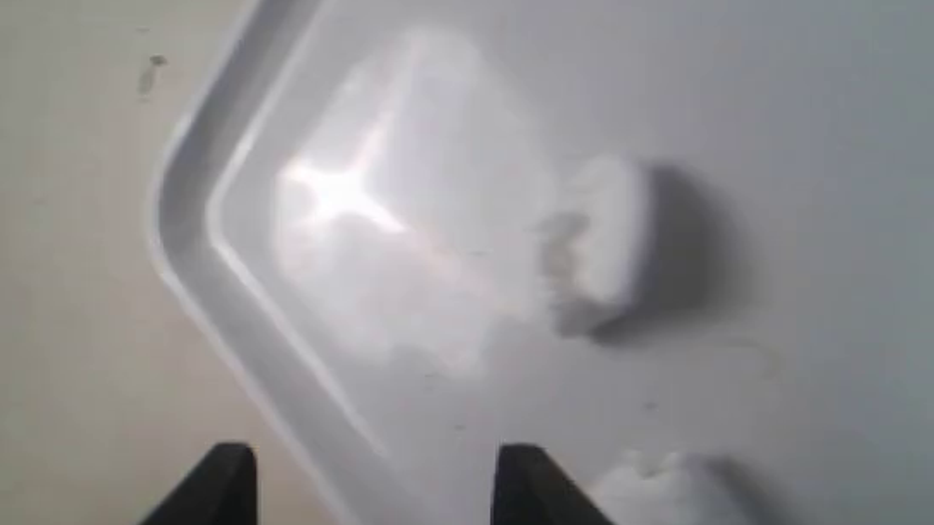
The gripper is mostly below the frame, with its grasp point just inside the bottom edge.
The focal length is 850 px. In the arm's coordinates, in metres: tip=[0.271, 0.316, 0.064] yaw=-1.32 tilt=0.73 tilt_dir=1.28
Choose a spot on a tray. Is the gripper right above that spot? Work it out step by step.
Tray: at (430, 61)
Going straight down, the gripper lands at: (590, 431)
Error right in the image ≈ -0.043 m
Error up in the image ≈ 0.085 m
Image right, in the arm's axes = (cos(yaw), sin(yaw)) = (cos(-1.32), sin(-1.32)) = (0.248, -0.969)
Image up, in the arm's axes = (-sin(yaw), cos(yaw)) = (0.969, 0.248)
Move = error right × image right + error up × image up = -0.043 × (0.248, -0.969) + 0.085 × (0.969, 0.248) = (0.072, 0.063) m
New position = tip + move = (0.271, 0.316) + (0.072, 0.063) = (0.343, 0.379) m
Length of the move = √(0.072² + 0.063²) = 0.096 m
Lined up (within 0.02 m)? 0.096 ≥ 0.02, so no
